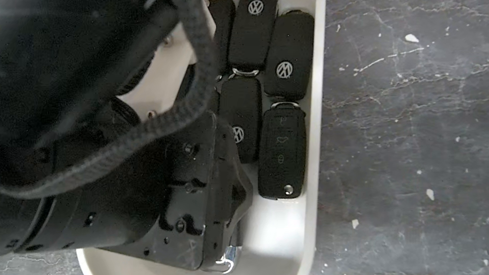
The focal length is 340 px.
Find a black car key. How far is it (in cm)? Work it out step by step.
Position in the image: (292, 38)
Edge pixels: (282, 97), (299, 11)
Span in the image = √((299 − 282)² + (97 − 11)²) = 88 px
Real span ≈ 6.5 cm
Depth = focal length × real span ÷ span in the image = 340 × 6.5 ÷ 88 = 25.1 cm
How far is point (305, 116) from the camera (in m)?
0.252
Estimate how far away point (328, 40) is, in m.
0.268
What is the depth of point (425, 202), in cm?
22.5
